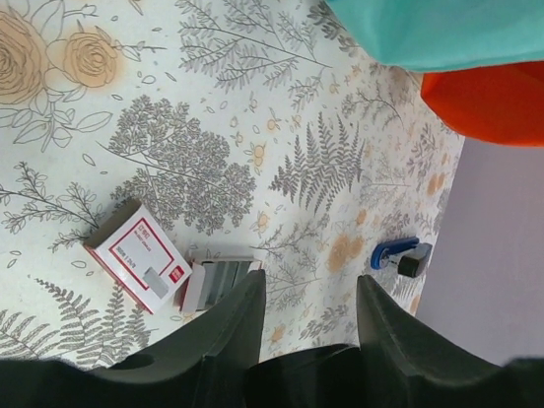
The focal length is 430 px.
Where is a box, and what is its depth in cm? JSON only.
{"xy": [131, 246], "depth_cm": 24.6}
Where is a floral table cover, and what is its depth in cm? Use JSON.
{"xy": [191, 97], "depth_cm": 26.7}
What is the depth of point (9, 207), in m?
0.200
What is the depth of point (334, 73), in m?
0.388
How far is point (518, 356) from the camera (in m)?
0.776
